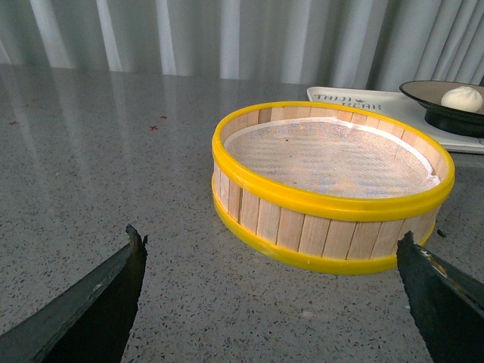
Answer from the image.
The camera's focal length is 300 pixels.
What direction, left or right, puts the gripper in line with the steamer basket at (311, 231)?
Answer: right
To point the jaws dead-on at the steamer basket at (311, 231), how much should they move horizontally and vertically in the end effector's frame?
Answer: Right by 4.1 cm and down by 6.6 cm.
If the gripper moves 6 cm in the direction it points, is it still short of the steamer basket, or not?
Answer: Yes.
